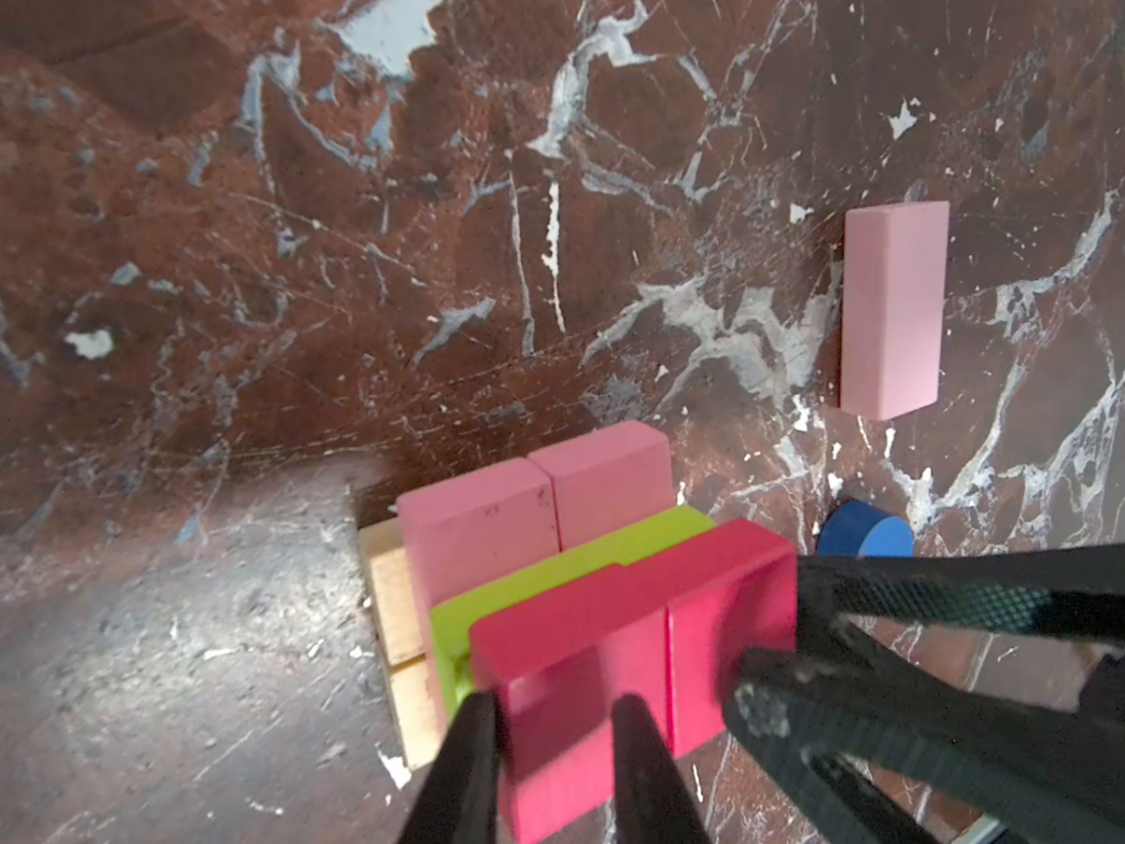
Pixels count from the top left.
Prompt: Loading items starting from the right side of the image, is the lime-green bar at pixel (627, 546) loaded before or after the pink bar at pixel (895, 239)?
(A) after (B) before
Response: (A) after

Prompt: Pushing the pink bar at pixel (895, 239) rightward: does that bring it nearer the image centre?
(A) no (B) yes
Response: (A) no

